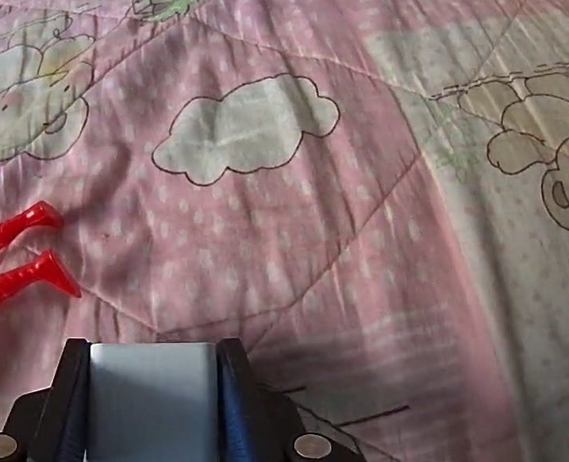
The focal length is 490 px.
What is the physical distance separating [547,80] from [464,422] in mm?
143

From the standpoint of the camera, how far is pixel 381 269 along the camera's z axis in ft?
0.466

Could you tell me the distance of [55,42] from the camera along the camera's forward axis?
0.206 metres

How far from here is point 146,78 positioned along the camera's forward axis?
0.186 metres

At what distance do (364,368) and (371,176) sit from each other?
6.2 cm

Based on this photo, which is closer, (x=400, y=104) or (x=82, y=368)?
(x=82, y=368)

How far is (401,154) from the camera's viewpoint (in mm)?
163

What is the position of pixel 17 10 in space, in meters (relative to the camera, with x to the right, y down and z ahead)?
(-0.145, -0.128, 0.228)

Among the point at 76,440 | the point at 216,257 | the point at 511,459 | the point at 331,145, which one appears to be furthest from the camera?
the point at 331,145

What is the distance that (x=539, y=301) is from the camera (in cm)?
13.5

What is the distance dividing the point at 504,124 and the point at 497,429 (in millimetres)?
107

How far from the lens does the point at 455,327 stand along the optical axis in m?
0.132

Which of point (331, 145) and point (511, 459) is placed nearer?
point (511, 459)

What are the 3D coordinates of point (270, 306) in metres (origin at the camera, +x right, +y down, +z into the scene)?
(-0.004, 0.021, 0.137)

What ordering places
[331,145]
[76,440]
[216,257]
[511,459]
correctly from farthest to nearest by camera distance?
[331,145], [216,257], [511,459], [76,440]

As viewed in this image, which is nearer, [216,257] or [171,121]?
[216,257]

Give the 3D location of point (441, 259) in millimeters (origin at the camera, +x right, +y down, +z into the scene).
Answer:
(48, 8, 143)

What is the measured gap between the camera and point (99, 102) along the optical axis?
0.589 feet

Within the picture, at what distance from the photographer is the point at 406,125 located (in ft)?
0.556

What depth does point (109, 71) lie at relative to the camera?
189 millimetres

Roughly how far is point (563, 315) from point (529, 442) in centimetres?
3.9

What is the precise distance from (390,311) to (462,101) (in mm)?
90
